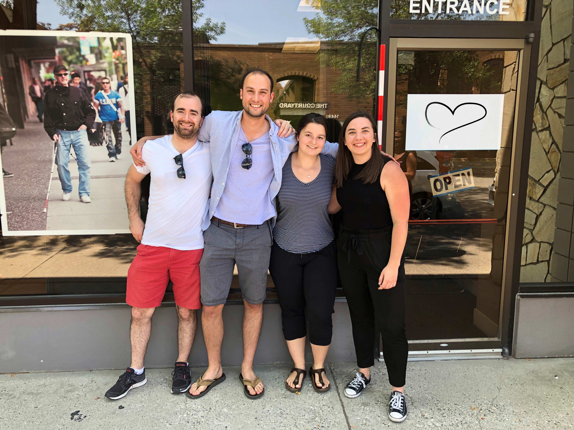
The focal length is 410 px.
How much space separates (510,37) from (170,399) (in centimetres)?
357

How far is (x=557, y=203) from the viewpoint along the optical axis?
4.14 meters

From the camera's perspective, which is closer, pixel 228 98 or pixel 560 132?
pixel 228 98

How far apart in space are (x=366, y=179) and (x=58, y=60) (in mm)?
2448

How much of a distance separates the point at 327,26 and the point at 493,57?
1285 millimetres

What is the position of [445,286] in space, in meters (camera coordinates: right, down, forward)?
(1.37, 0.61, 3.53)

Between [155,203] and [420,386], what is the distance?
2.26 metres

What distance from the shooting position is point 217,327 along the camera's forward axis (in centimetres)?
287

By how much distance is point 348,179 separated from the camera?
261cm

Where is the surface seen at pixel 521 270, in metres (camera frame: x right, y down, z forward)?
(2.49, 0.59, 4.34)

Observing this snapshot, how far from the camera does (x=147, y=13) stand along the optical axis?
3.07m

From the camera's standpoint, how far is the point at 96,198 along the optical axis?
3.20m

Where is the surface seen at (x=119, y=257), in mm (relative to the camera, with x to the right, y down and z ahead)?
(-1335, 343, 3270)

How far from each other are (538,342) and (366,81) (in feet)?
8.17

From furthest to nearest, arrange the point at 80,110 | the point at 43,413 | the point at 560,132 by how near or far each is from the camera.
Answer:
the point at 560,132 → the point at 80,110 → the point at 43,413

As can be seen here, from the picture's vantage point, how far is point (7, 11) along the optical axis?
9.86 feet

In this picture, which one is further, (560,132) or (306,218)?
(560,132)

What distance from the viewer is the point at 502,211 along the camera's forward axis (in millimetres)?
3299

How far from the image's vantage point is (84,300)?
3139mm

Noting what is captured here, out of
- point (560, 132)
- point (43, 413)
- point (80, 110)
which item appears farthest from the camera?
point (560, 132)

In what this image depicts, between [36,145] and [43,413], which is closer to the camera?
[43,413]

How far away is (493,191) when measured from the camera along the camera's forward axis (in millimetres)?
3297

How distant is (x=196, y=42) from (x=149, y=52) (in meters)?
0.36
